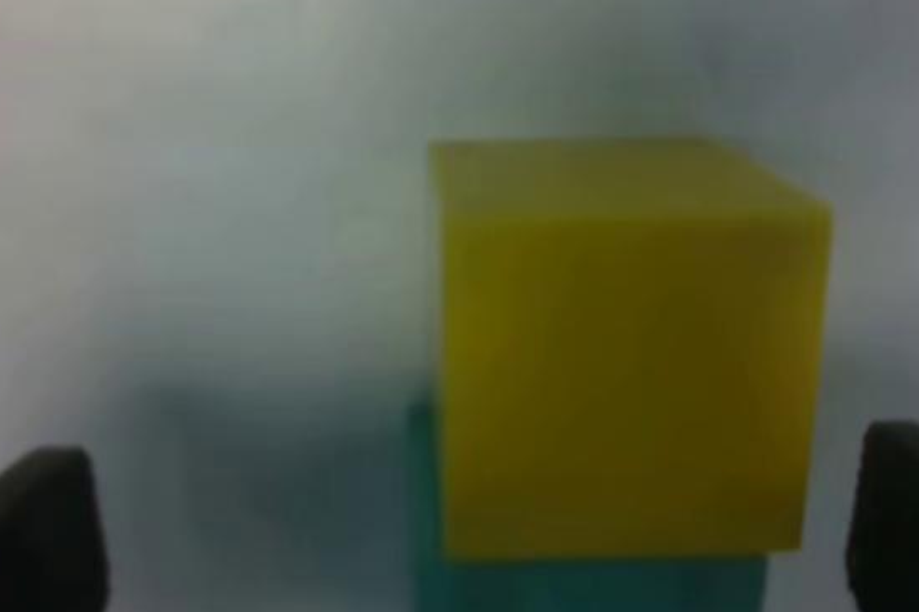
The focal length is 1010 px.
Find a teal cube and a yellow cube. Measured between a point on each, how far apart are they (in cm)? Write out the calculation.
Teal cube: pixel (595, 591), depth ≈ 11.5 cm
Yellow cube: pixel (620, 345), depth ≈ 10.4 cm
Difference in the image plane ≈ 2.9 cm
Depth difference = 11.5 - 10.4 = 1.1 cm
Straight-line distance = √(difference in the image plane² + depth difference²) = √(2.9² + 1.1²) = 3.1 cm
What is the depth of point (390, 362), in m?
0.140
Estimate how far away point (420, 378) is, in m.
0.142
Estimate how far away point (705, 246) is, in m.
0.103
